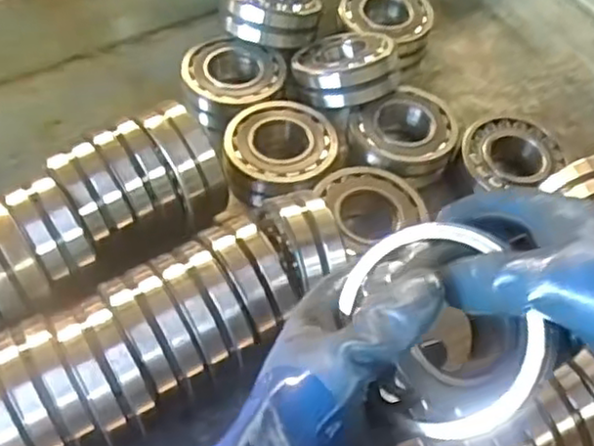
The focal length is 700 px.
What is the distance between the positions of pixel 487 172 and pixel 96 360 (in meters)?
0.444

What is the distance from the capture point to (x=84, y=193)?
1.912 feet

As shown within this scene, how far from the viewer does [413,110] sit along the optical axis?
2.525ft

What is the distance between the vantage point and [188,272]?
0.532 metres

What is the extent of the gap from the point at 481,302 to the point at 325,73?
18.22 inches

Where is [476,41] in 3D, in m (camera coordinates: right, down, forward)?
(0.237, -0.240, 0.919)

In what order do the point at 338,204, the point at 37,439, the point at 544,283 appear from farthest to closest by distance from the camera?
the point at 338,204 → the point at 37,439 → the point at 544,283

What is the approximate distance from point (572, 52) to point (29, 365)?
2.531 feet

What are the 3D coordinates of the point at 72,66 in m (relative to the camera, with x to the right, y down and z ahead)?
(-0.268, -0.187, 0.834)

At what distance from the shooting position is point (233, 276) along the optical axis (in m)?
0.537

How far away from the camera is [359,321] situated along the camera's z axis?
36.2 centimetres

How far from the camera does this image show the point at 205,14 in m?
0.878

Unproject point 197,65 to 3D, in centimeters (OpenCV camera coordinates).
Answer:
(-11.3, -18.0, 79.4)

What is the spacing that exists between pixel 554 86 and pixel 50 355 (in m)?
0.685

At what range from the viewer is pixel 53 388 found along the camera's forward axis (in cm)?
48.1

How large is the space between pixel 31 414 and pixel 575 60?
2.544 feet

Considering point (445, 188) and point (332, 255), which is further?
point (445, 188)

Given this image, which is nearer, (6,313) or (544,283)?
(544,283)

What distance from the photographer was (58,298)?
576mm

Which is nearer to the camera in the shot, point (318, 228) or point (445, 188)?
point (318, 228)

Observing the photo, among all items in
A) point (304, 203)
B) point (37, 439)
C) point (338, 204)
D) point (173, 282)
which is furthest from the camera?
point (338, 204)

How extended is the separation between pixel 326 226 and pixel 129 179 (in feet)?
0.578

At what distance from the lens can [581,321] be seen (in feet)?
1.068
